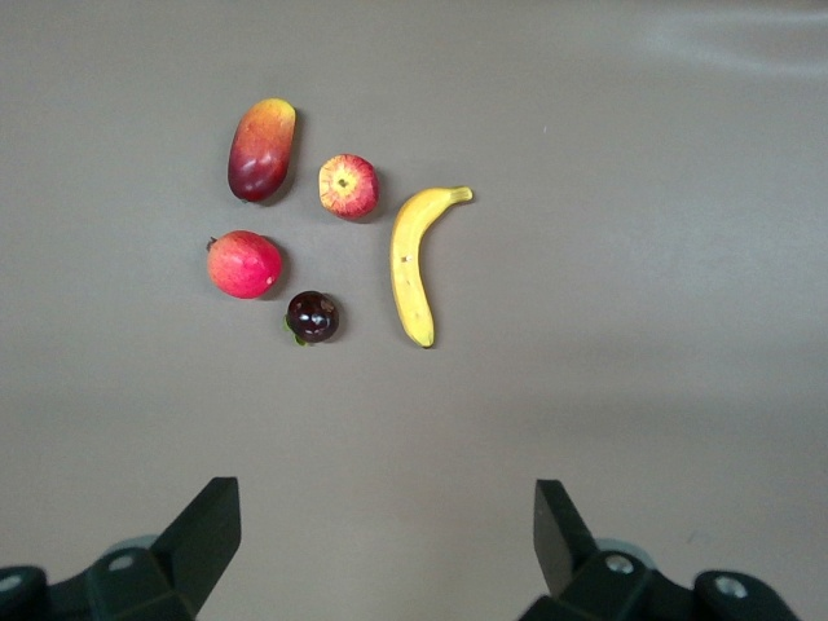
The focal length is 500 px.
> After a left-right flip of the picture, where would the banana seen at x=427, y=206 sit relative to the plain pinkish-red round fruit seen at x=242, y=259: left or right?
left
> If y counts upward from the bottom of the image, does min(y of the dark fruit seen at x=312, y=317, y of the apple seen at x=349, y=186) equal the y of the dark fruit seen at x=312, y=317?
yes
